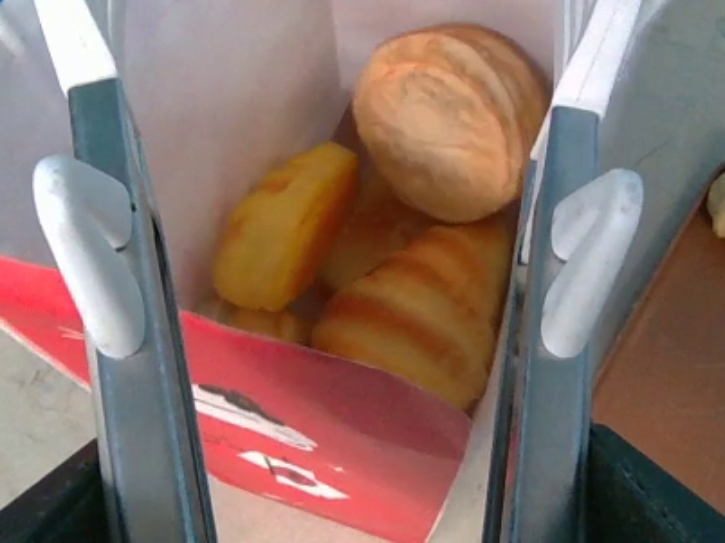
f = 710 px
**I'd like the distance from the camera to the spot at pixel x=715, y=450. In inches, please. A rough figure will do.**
about 14 inches

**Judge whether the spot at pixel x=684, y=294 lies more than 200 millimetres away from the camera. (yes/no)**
yes

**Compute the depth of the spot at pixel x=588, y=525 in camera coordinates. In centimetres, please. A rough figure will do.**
about 9 centimetres

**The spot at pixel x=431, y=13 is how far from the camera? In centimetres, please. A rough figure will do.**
about 31 centimetres

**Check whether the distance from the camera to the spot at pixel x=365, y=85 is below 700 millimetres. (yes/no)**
yes

